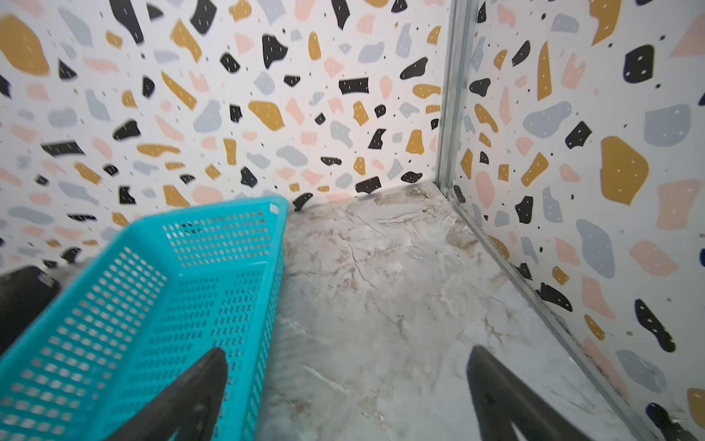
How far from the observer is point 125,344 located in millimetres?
331

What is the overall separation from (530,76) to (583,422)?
1.151ft

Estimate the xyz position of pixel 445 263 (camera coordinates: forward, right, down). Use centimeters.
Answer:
(38.4, 15.3, 6.4)

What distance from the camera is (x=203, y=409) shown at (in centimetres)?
8.2

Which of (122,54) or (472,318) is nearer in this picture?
(472,318)

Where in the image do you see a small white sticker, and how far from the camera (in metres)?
[274,208], 0.377 metres

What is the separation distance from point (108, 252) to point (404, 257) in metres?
0.430

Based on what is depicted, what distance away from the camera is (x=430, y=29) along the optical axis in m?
0.390

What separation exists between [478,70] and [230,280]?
0.513 metres

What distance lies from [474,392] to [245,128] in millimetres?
465

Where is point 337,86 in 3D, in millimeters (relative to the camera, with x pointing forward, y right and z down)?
(420, -17, -209)

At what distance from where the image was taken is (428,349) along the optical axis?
0.970 ft

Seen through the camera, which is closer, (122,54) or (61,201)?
(122,54)

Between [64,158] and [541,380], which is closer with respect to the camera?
[541,380]

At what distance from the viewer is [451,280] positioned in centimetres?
36.0

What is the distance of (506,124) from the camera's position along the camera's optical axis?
36.3cm

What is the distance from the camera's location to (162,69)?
0.376 meters

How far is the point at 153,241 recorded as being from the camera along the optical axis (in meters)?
0.399
